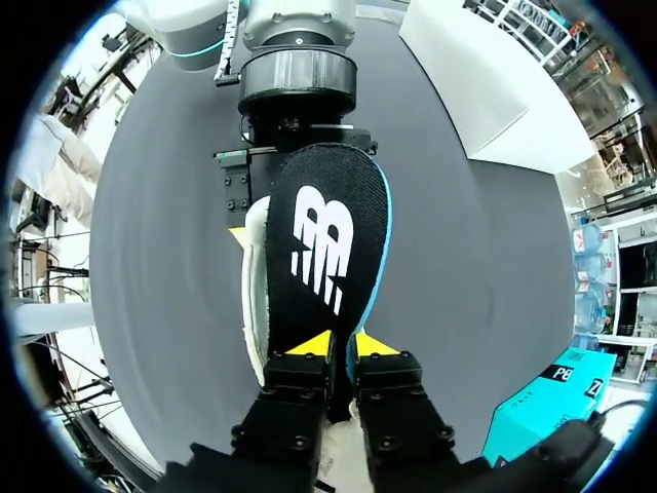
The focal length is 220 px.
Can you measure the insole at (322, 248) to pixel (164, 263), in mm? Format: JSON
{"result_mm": 237}

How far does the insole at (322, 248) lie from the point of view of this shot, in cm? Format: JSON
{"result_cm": 9.7}

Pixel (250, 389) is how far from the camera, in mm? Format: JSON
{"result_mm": 195}

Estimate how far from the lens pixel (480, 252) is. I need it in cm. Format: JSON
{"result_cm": 24.0}

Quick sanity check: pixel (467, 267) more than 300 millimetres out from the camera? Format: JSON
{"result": false}

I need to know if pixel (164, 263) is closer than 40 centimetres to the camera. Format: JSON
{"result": true}

